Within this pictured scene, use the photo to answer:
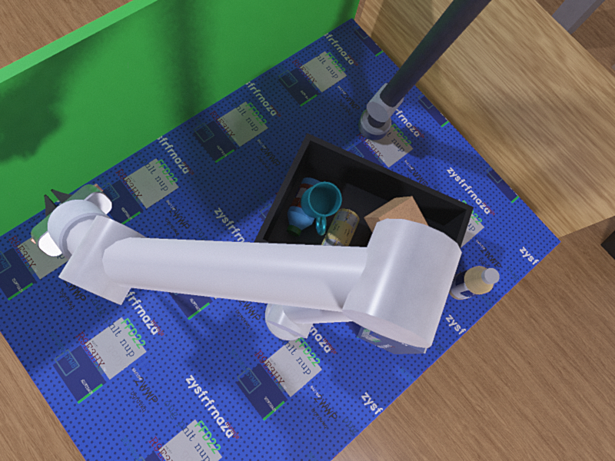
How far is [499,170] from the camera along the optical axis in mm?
1167

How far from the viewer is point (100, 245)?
0.503 metres

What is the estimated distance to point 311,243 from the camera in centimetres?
97.7

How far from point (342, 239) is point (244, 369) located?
13.03 inches

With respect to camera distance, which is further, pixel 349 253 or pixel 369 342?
pixel 369 342

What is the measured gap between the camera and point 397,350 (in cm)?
86.8

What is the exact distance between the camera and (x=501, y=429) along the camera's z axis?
1789mm

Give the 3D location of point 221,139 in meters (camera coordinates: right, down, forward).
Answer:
(-0.199, -0.212, 1.026)

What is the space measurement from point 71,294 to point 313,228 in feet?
1.699

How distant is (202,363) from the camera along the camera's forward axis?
0.886 metres

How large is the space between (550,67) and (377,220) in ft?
1.506

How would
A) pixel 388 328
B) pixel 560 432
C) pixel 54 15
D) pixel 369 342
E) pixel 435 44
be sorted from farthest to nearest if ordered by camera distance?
pixel 54 15 > pixel 560 432 > pixel 369 342 > pixel 435 44 > pixel 388 328

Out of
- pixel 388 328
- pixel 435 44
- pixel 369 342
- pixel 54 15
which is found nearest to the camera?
pixel 388 328

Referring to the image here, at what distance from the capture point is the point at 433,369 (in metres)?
1.825

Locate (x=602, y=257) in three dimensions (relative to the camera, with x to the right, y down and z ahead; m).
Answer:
(1.373, 0.124, 2.054)

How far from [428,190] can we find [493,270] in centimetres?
20.5

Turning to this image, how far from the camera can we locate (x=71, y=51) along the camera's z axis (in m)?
0.662

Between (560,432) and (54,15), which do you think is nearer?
(560,432)

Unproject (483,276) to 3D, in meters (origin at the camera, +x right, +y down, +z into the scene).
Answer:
(0.341, 0.088, 0.852)

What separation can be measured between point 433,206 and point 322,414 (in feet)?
1.617

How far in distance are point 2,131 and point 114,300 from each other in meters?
0.398

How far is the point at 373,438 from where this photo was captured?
5.665ft
